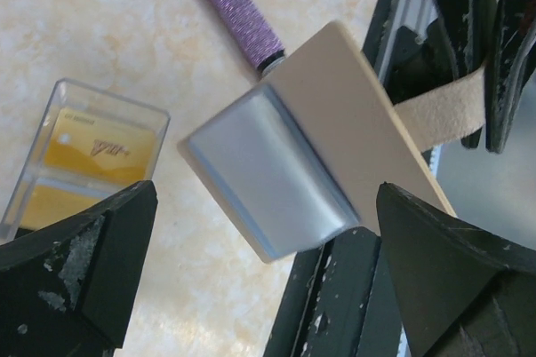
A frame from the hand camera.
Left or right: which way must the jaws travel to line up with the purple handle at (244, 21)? left
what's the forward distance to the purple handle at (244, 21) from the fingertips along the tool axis about 0.308 m
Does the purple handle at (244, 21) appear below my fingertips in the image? no
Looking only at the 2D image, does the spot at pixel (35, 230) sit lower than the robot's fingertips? yes
